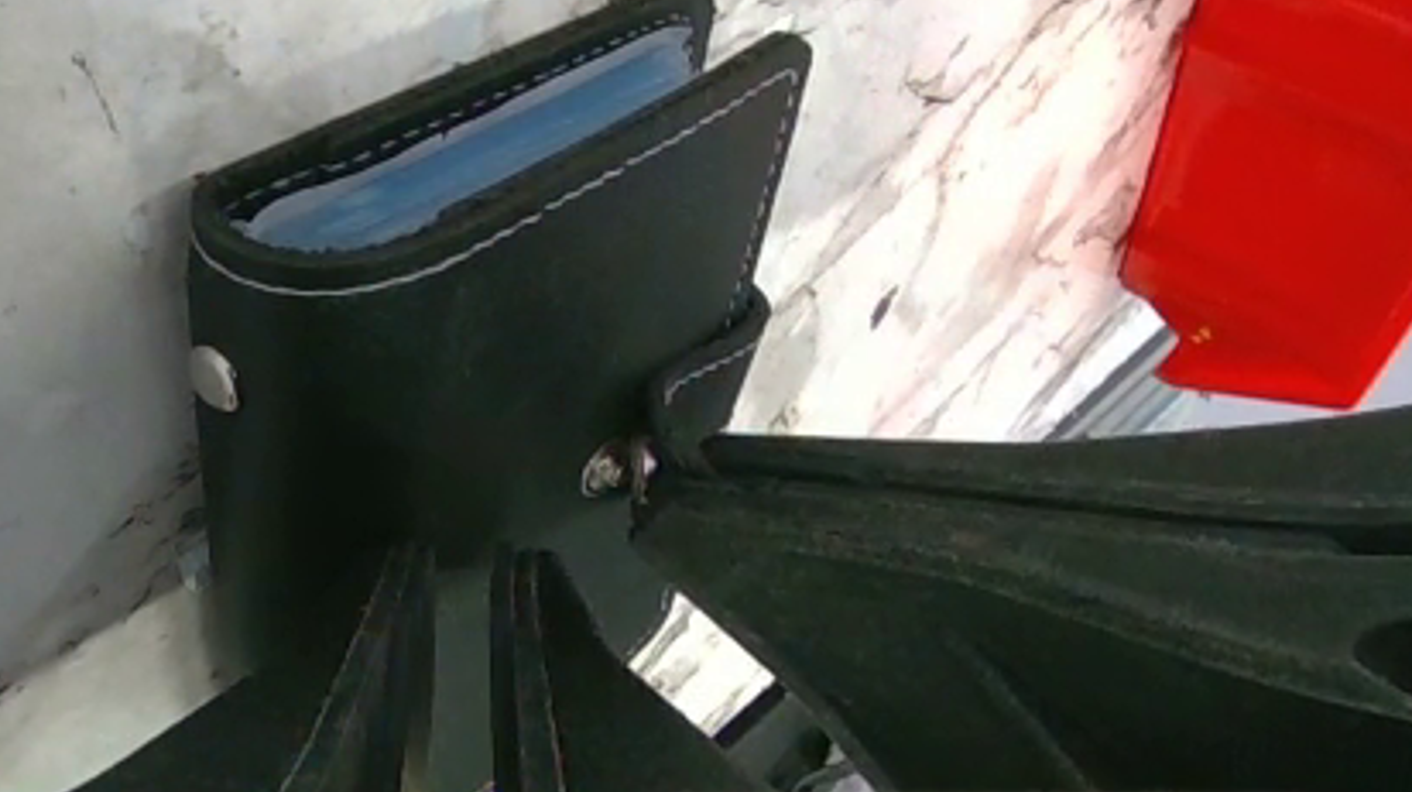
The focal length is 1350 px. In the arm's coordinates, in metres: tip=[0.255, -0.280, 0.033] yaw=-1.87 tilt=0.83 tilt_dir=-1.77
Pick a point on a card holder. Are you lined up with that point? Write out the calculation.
Card holder: at (460, 296)
Spot straight below the gripper: (454, 571)
Offset right in the picture ≈ 0.001 m
Offset up in the picture ≈ 0.041 m
Picture right, in the arm's axes = (cos(yaw), sin(yaw)) = (cos(-1.87), sin(-1.87)) = (-0.295, -0.956)
Picture up, in the arm's axes = (-sin(yaw), cos(yaw)) = (0.956, -0.295)
Move = offset right × picture right + offset up × picture up = 0.001 × (-0.295, -0.956) + 0.041 × (0.956, -0.295) = (0.039, -0.013) m
New position = tip + move = (0.255, -0.280) + (0.039, -0.013) = (0.294, -0.293) m
Length of the move = √(0.039² + (-0.013)²) = 0.041 m
Lined up (within 0.02 m)? 0.041 ≥ 0.02, so no
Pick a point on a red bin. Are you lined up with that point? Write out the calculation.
Red bin: at (1396, 29)
Spot straight below the gripper: (454, 571)
Offset right in the picture ≈ 0.265 m
Offset up in the picture ≈ -0.032 m (as if seen from straight overhead; perspective puts the point's pixel above the landing spot)
Picture right, in the arm's axes = (cos(yaw), sin(yaw)) = (cos(-1.87), sin(-1.87)) = (-0.295, -0.956)
Picture up, in the arm's axes = (-sin(yaw), cos(yaw)) = (0.956, -0.295)
Move = offset right × picture right + offset up × picture up = 0.265 × (-0.295, -0.956) + (-0.032) × (0.956, -0.295) = (-0.109, -0.244) m
New position = tip + move = (0.255, -0.280) + (-0.109, -0.244) = (0.146, -0.524) m
Length of the move = √((-0.109)² + (-0.244)²) = 0.267 m
Lined up (within 0.02 m)? 0.267 ≥ 0.02, so no
